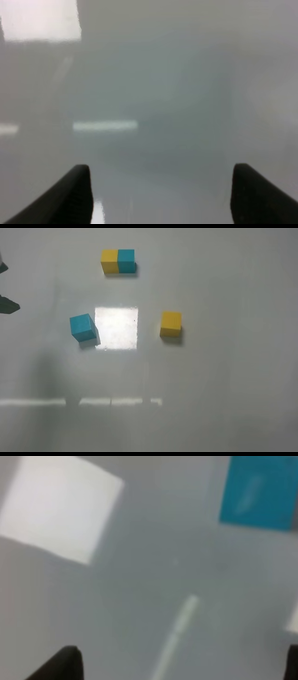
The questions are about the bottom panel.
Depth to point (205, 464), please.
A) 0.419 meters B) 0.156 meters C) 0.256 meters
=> C)
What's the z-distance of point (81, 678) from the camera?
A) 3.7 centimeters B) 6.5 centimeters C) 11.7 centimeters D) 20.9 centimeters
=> C)
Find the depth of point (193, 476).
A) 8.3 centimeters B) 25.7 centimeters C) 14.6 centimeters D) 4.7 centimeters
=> B)
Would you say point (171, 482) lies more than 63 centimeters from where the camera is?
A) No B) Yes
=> A)
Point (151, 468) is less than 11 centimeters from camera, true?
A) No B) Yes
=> A)
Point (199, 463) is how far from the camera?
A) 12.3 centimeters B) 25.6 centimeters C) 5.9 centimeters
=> B)
